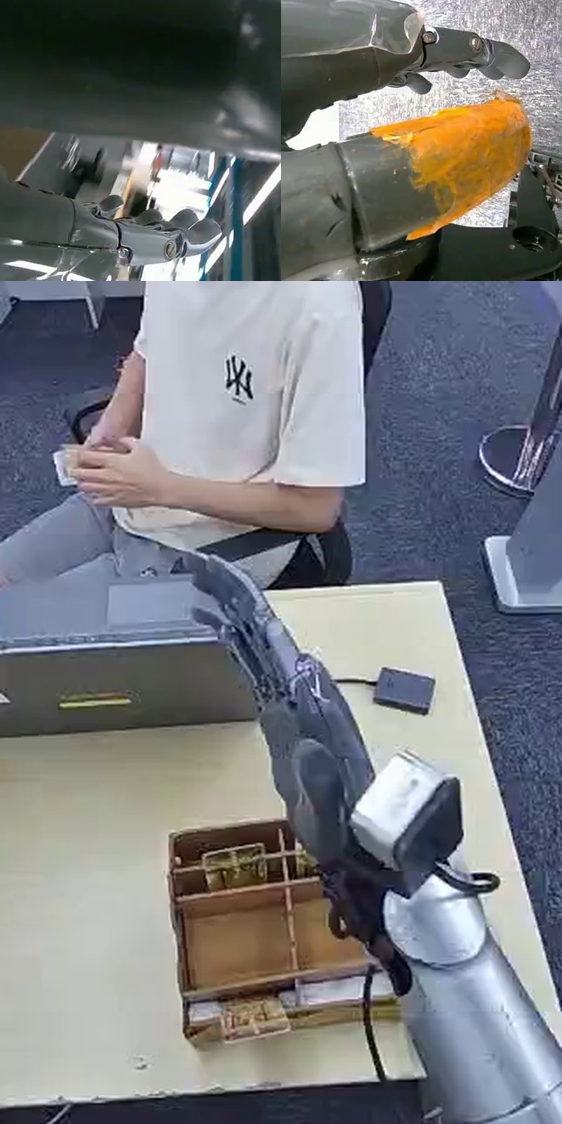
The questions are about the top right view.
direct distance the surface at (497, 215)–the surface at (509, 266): 56.4 cm.
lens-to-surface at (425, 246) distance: 18.3 cm.
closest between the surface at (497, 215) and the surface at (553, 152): The surface at (553, 152).
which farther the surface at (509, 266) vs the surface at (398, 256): The surface at (509, 266).
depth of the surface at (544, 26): 58.3 cm.
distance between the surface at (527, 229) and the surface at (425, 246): 15.5 cm.
